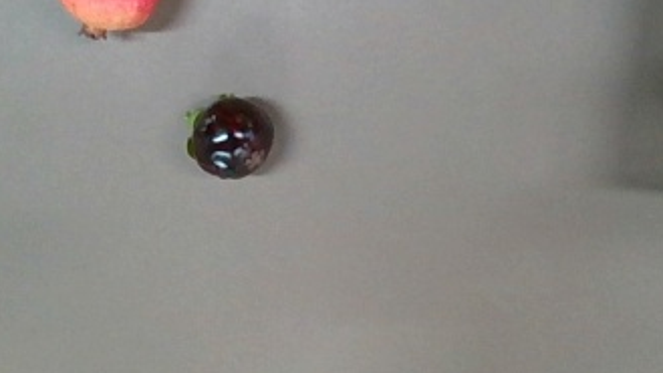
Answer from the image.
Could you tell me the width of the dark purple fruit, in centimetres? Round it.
6
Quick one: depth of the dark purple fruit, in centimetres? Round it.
57
